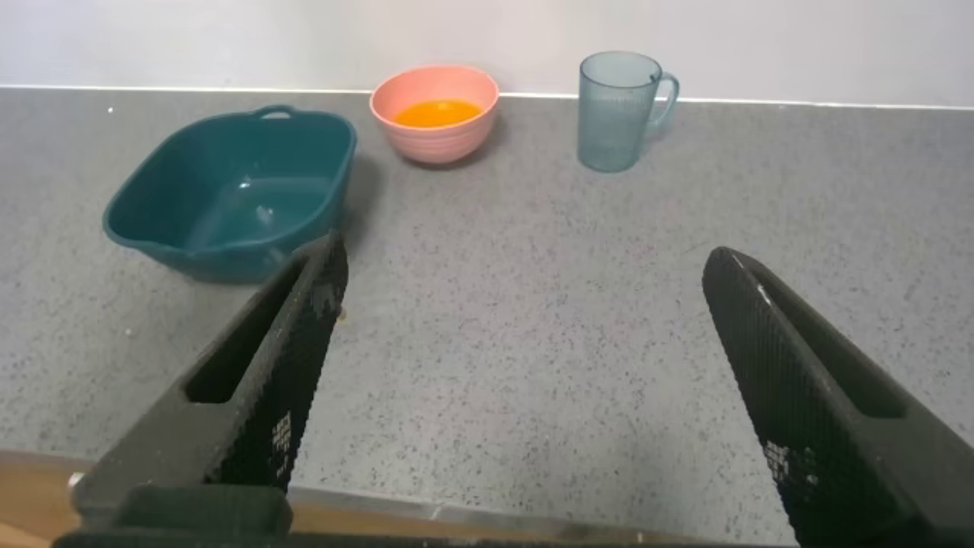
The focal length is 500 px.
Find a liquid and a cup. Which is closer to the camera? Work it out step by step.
Liquid: pixel (437, 113), depth ≈ 62.0 cm
Cup: pixel (624, 114), depth ≈ 51.2 cm
Depths: 51.2 < 62.0
Closer: cup
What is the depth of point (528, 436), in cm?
36.5
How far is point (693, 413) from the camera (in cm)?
37.0
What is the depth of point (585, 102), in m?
0.53
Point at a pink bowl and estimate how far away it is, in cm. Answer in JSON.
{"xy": [434, 145], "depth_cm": 53.7}
